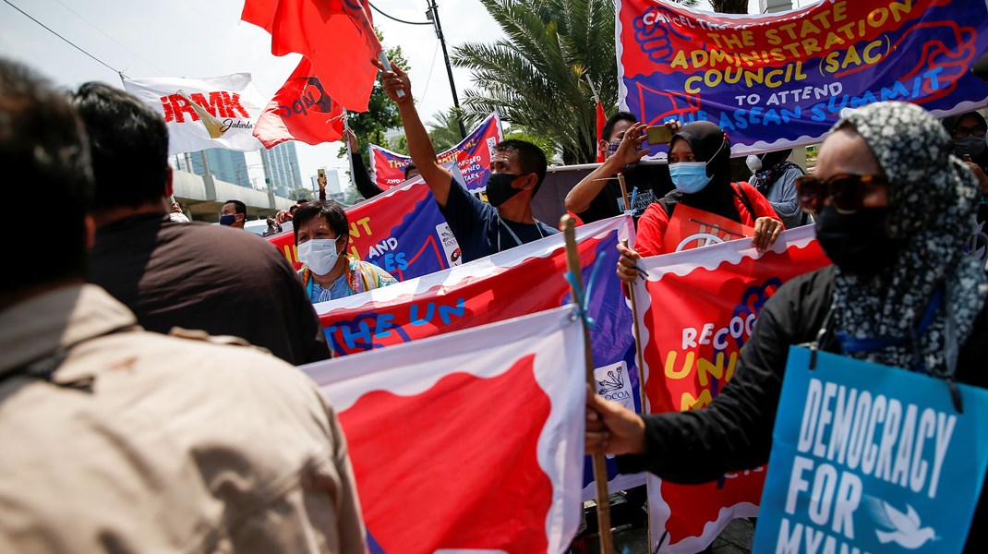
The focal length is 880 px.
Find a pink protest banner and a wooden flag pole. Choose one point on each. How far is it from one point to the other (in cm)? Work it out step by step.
Pink protest banner: at (456, 430), depth ≈ 150.9 cm
Wooden flag pole: at (640, 365), depth ≈ 205.1 cm
Difference in the image plane ≈ 40.8 cm
Depth difference = 205.1 − 150.9 = 54.2 cm
Distance = √(difference in the image plane² + depth difference²) = √(40.8² + 54.2²) = 67.8 cm
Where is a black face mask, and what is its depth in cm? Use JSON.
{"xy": [857, 240], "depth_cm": 136.9}
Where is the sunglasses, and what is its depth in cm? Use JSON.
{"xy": [836, 190], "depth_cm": 138.6}
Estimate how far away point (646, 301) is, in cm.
213.8
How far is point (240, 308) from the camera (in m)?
1.526
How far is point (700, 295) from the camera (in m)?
2.139
